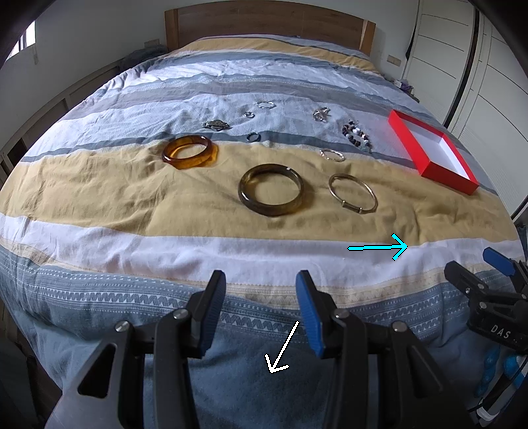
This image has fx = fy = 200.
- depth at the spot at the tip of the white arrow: 4 in
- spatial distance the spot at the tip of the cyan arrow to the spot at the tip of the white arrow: 8 in
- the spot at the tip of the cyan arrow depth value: 8 in
